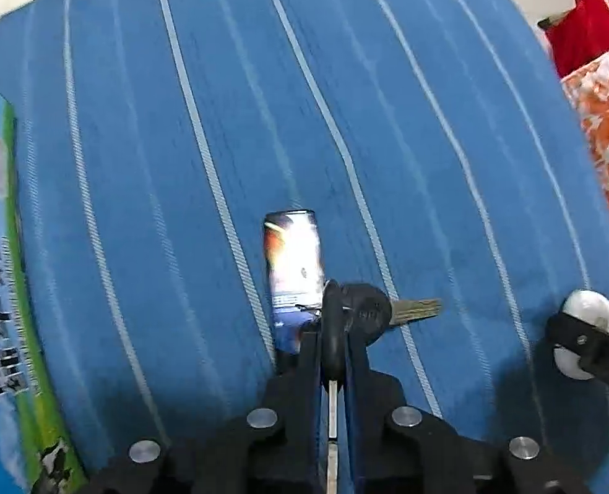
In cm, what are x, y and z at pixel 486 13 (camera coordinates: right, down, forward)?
(14.0, -18.5, 23.3)

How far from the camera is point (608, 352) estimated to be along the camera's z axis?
0.120 meters

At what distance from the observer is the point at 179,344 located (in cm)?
17.4

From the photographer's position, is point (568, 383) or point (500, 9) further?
point (500, 9)

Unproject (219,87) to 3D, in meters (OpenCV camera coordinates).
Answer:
(-0.049, -0.089, 0.196)

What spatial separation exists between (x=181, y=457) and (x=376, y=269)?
14.5 centimetres

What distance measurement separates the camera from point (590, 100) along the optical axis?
463 millimetres

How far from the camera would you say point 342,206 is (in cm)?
19.4

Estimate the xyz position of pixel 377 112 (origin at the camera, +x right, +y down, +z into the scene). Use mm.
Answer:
(41, -77, 205)

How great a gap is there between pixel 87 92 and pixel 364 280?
0.633ft

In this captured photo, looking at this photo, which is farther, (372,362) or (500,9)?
(500,9)

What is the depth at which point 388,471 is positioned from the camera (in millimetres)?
62

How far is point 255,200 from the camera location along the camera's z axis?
189 millimetres

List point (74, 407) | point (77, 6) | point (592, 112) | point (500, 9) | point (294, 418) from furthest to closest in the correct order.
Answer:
point (592, 112)
point (500, 9)
point (77, 6)
point (74, 407)
point (294, 418)

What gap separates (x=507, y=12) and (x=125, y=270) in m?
0.334

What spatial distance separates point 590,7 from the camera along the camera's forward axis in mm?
907

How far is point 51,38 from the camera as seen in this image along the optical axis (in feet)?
0.613

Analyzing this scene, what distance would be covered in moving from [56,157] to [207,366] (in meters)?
0.143

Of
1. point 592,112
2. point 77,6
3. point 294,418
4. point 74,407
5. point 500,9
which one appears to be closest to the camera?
point 294,418

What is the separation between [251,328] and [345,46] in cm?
17.3

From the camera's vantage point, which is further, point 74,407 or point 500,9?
point 500,9

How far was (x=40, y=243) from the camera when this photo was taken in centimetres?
17.0

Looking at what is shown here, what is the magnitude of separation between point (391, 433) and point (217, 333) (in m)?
0.123
